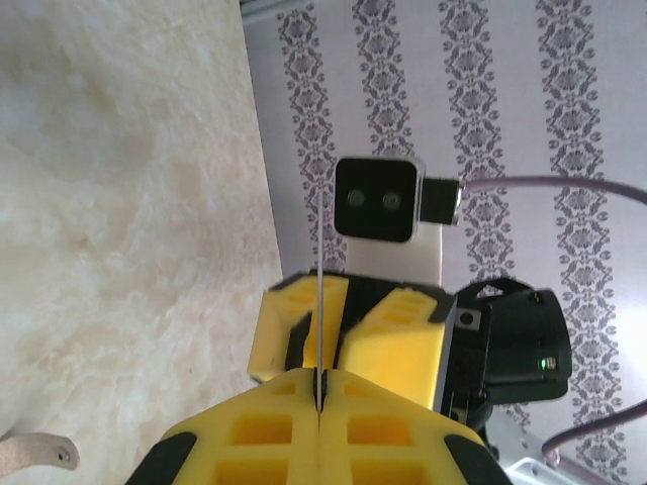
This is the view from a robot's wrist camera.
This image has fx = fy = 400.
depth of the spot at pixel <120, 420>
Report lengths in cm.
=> The spot at pixel <120, 420> sits about 32 centimetres away.
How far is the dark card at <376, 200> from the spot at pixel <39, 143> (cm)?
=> Around 25 centimetres.
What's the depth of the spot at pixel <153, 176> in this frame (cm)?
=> Somewhere near 39 centimetres.
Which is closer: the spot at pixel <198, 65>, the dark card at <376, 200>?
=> Pretty sure it's the dark card at <376, 200>.
